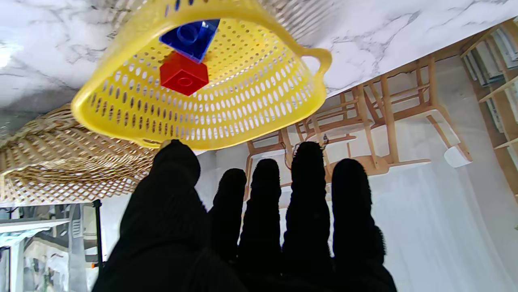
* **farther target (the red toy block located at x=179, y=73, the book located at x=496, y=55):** the book
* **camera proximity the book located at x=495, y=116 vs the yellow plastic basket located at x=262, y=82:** the yellow plastic basket
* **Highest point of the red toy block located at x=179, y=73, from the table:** 2.5 cm
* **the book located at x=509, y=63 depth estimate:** 50.0 cm
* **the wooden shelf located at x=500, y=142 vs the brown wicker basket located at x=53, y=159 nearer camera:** the brown wicker basket
